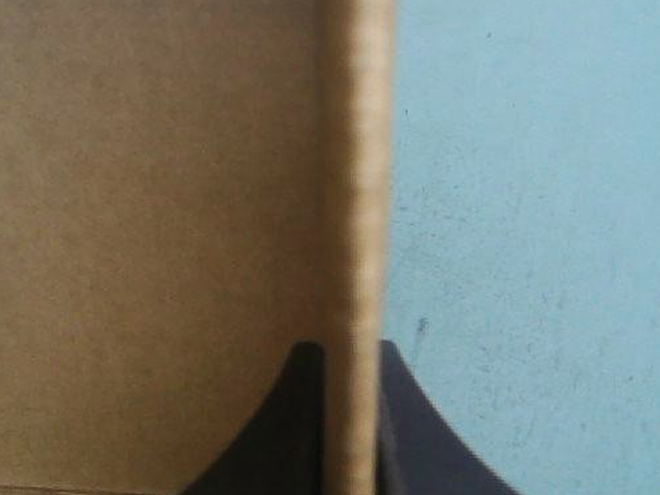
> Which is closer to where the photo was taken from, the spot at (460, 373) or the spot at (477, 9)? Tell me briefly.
Closer: the spot at (460, 373)
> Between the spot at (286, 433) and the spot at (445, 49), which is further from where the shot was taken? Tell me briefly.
The spot at (445, 49) is more distant.
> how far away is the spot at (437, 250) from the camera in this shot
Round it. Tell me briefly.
Estimated at 42 centimeters.
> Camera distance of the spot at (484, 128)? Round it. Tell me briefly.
Somewhere near 45 centimeters.
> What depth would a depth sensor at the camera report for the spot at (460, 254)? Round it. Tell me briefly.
Estimated at 42 centimeters.
